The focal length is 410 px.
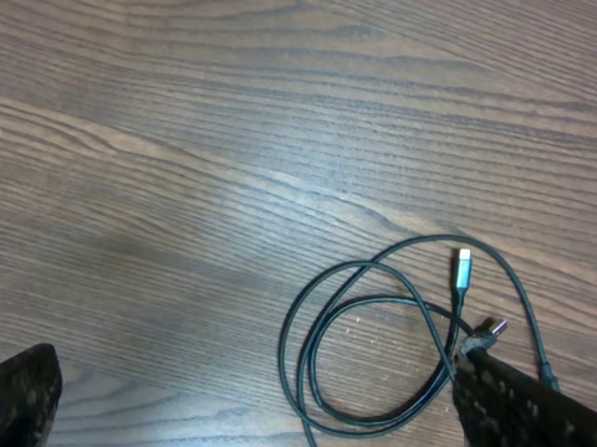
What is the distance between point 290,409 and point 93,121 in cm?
24.0

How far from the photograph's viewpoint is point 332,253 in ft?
0.95

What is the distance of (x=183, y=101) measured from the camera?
0.27 metres

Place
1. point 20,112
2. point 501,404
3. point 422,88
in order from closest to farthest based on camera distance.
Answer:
point 501,404 < point 20,112 < point 422,88

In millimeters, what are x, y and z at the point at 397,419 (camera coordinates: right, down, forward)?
(72, 143, 301)

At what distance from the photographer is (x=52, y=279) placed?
25.2 cm

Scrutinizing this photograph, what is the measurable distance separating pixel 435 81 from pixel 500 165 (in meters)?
0.08

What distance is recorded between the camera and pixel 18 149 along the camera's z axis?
24.6 centimetres

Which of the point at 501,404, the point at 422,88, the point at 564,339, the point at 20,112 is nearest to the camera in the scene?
the point at 501,404

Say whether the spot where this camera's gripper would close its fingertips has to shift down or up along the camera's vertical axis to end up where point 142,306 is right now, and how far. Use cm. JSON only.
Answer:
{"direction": "down", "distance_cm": 2.2}

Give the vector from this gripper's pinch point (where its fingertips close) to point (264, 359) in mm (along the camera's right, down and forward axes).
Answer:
(-15, 61, 187)

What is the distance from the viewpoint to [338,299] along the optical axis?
29.2cm

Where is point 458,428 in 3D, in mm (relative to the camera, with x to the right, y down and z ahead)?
(119, 155, 313)

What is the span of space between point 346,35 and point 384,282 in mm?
179

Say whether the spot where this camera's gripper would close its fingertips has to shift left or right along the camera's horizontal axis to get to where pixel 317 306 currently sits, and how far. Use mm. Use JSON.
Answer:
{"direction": "right", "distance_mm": 23}

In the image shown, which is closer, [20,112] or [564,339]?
[20,112]

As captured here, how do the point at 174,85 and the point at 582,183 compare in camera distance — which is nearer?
the point at 174,85

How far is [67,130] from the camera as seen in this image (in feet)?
0.83

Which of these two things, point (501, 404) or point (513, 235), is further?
point (513, 235)

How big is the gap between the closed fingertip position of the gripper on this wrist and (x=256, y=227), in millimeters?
188

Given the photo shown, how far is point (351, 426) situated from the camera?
0.30 meters

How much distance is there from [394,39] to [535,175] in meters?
0.15

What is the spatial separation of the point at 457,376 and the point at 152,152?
229 millimetres

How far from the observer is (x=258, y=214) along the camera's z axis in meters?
0.28

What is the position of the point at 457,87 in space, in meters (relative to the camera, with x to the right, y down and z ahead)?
(0.116, -0.100, 0.308)

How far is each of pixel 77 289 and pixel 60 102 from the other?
12.5cm

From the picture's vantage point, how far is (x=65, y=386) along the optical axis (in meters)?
0.25
